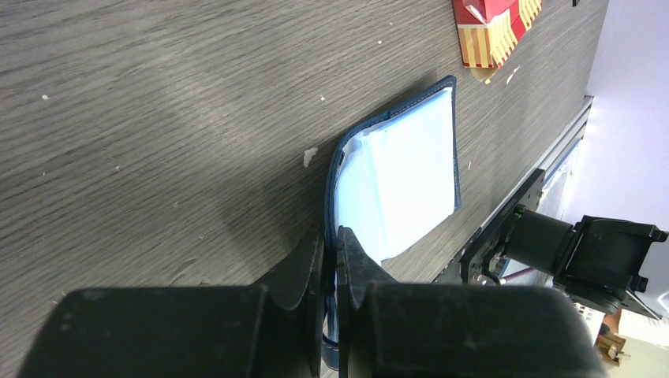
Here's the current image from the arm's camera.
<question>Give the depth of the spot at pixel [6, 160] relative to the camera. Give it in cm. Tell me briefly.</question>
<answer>I'd estimate 8.8 centimetres.</answer>
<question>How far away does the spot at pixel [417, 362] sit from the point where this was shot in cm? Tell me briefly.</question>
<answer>It's 3.0 centimetres away.</answer>
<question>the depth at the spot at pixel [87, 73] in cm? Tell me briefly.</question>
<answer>The depth is 9.4 centimetres.</answer>
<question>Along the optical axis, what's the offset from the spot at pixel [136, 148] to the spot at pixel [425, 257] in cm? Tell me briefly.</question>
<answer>The gap is 18.3 centimetres.</answer>
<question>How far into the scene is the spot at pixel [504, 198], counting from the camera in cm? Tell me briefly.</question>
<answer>Depth: 39.2 centimetres.</answer>
